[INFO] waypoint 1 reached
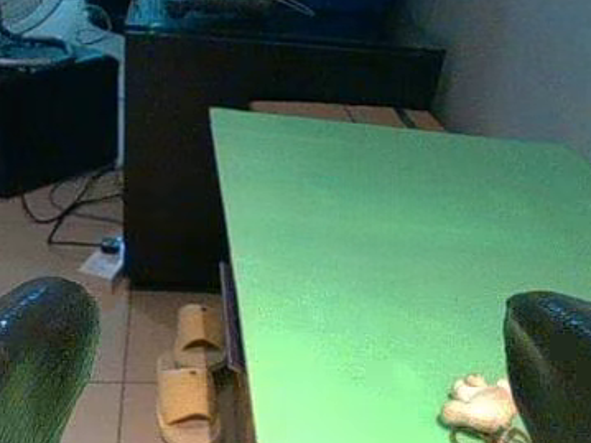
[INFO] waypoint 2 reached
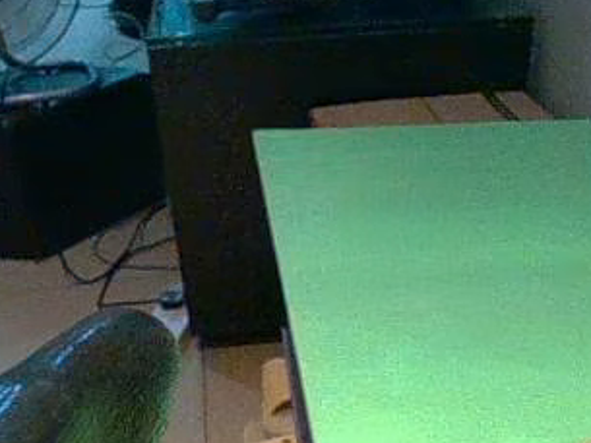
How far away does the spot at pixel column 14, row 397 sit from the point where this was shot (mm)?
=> 76 mm
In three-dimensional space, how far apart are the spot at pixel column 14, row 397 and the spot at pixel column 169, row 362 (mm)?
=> 28 mm
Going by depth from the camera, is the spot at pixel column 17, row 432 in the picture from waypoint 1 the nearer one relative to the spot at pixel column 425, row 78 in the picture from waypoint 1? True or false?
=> True
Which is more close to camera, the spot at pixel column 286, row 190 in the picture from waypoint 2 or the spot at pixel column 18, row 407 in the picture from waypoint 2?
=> The spot at pixel column 18, row 407 in the picture from waypoint 2
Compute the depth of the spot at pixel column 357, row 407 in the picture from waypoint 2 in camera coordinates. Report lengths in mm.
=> 426 mm
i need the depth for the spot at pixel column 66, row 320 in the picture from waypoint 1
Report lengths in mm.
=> 90 mm
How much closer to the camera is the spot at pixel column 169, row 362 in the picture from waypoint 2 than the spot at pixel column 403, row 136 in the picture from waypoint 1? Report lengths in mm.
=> 739 mm
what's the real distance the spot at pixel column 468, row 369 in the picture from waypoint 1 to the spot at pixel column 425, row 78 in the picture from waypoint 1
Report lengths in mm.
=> 831 mm
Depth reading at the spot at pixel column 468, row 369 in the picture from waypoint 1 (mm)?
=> 452 mm
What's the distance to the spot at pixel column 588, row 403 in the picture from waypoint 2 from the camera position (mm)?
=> 424 mm
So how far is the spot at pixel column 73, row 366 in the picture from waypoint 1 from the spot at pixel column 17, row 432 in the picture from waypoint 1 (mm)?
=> 19 mm
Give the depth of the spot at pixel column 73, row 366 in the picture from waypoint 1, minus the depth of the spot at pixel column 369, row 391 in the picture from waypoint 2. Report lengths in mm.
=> -345 mm
